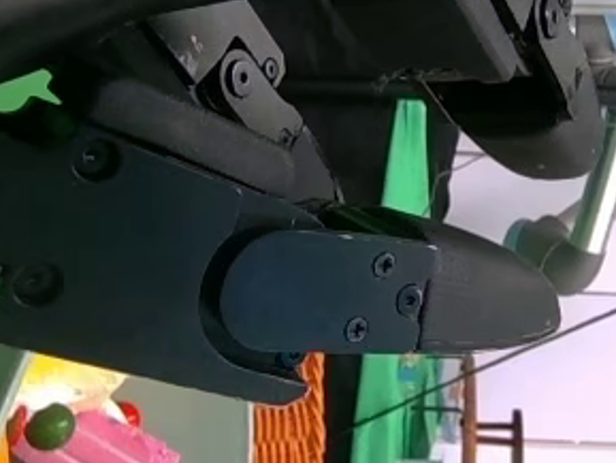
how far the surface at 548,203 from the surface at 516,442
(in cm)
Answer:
About 99.8cm
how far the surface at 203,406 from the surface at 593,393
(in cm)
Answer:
About 205.7cm
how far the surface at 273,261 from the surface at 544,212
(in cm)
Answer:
About 213.7cm
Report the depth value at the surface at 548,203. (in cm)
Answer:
About 216.3cm
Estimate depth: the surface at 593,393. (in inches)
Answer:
About 87.1in
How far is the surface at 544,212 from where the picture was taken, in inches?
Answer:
About 85.5in
